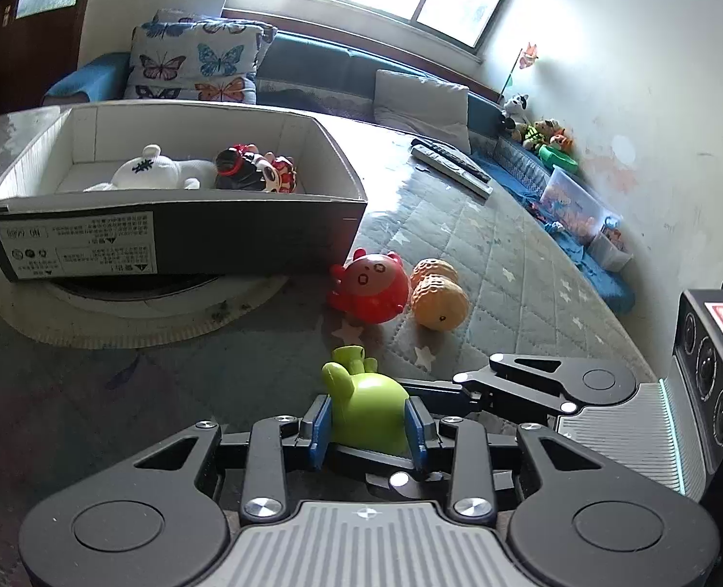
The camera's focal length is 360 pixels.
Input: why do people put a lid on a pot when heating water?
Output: it traps the heat so the water boils faster.
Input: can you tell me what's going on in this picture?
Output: a robot gripper is holding a small green toy over a covered table, with an open box, a few other toys and a blue sofa beyond it.
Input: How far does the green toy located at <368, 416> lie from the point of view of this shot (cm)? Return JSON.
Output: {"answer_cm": 15.6}
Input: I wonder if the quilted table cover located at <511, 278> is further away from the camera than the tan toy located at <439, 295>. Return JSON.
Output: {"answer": true}
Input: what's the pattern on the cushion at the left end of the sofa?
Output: it has colorful butterflies on a white background.
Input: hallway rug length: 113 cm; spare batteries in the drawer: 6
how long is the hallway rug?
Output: 113 cm
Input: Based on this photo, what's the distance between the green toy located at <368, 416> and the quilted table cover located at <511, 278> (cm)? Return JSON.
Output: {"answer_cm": 32.1}
